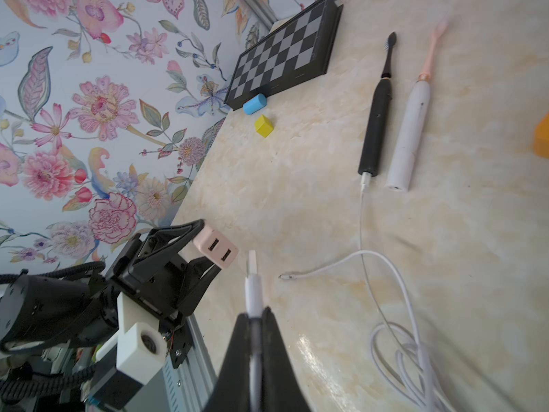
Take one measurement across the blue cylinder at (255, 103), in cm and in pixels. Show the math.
True span ≈ 6.4 cm
Edges: (244, 111), (265, 97)
Span in the image = √((265 - 244)² + (111 - 97)²) = 25 px
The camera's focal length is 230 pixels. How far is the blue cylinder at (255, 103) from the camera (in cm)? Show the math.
Distance = focal length · true span / span in the image = 230 · 6.4 / 25 = 58.9 cm
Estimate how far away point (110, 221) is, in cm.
71.5
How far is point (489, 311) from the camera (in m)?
0.198
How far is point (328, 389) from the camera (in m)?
0.269
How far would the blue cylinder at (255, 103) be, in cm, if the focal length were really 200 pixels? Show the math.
Distance = focal length · true span / span in the image = 200 · 6.4 / 25 = 51.2 cm
